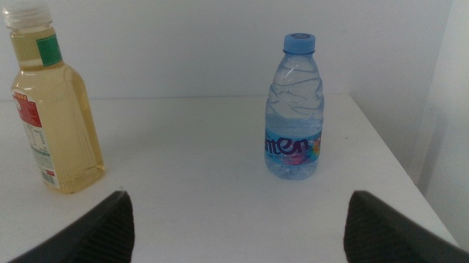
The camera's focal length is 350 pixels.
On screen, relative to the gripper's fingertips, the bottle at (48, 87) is higher.
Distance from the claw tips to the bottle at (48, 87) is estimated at 29.4 centimeters.
